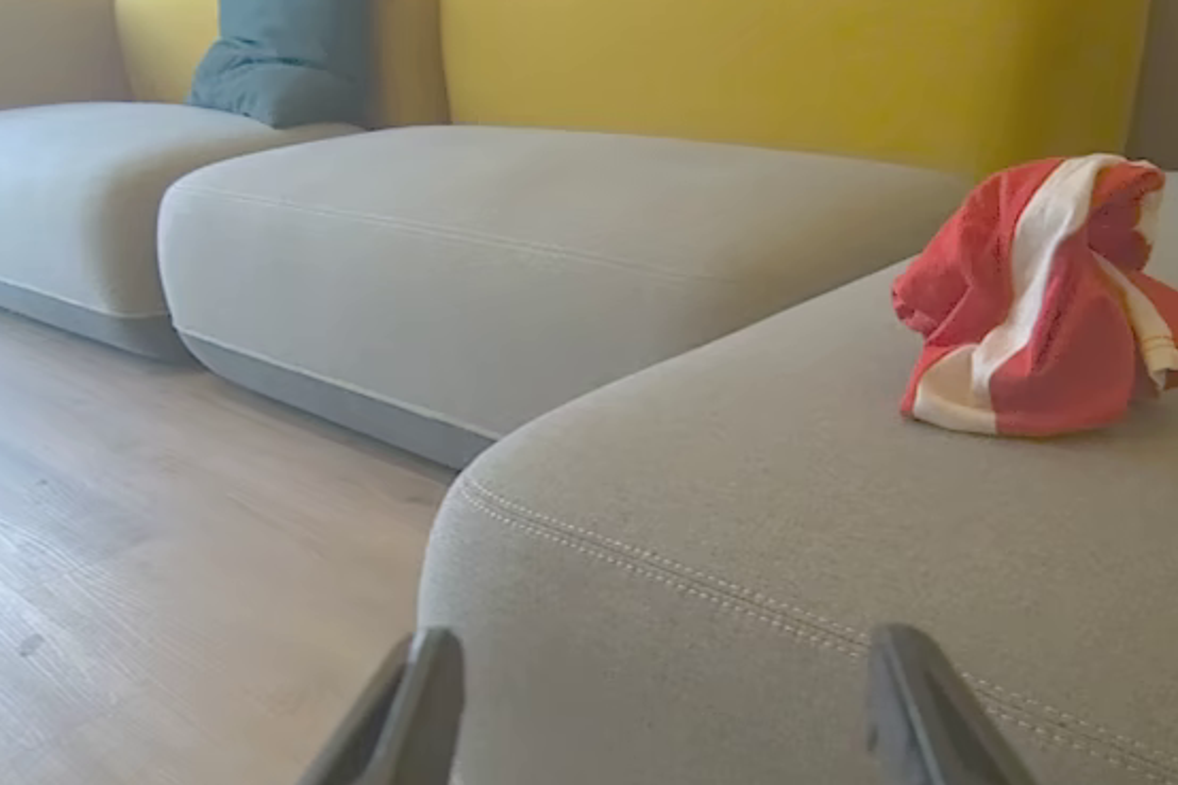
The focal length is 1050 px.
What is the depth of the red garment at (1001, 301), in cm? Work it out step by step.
Real size ≈ 13.7 cm
Opposite edges: (896, 310), (1169, 287)
Size in pixels = √((1169 − 896)² + (310 − 287)²) = 274 px
Depth = focal length × real size ÷ size in pixels = 1050 × 13.7 ÷ 274 = 52.5 cm
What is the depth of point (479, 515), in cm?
57.2
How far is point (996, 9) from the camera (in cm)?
116.9
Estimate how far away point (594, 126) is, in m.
1.544
